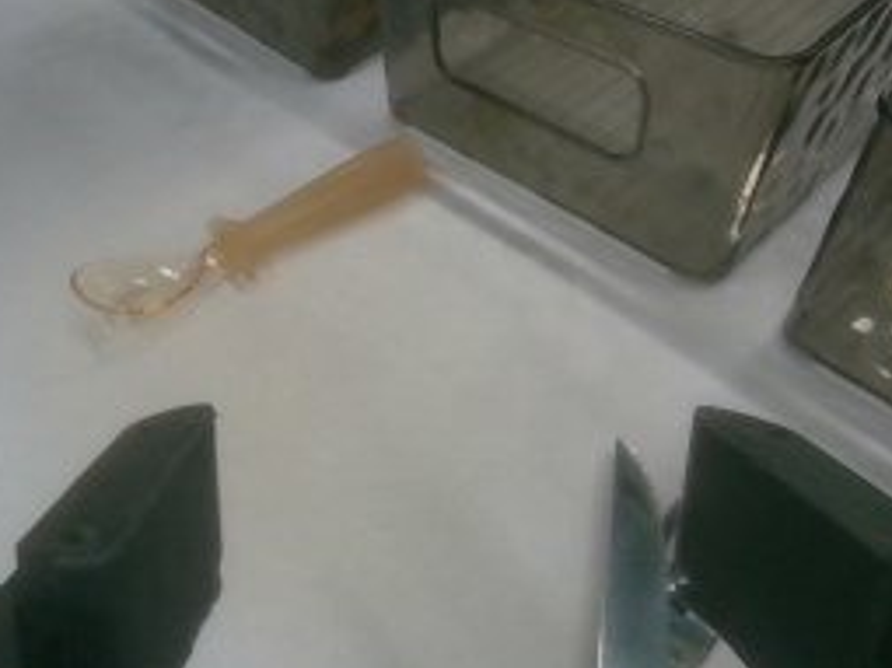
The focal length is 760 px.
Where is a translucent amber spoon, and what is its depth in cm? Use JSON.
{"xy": [131, 288], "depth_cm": 26.2}
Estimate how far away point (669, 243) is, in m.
0.236
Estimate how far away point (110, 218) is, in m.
0.286
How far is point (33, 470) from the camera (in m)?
0.223
